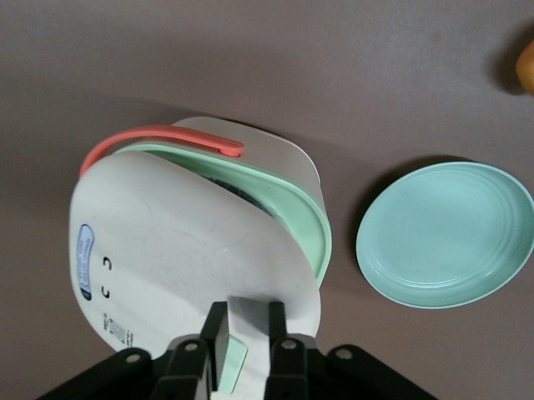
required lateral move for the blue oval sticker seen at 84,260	left
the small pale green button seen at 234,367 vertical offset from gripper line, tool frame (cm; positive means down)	+3
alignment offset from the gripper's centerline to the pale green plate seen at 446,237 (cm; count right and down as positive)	[+22, +2]
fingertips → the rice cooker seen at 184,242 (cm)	5
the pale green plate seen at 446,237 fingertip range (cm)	33
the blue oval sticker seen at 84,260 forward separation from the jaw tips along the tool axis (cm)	5
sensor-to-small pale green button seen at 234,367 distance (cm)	16
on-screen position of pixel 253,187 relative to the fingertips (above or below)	above
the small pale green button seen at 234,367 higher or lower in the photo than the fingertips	lower
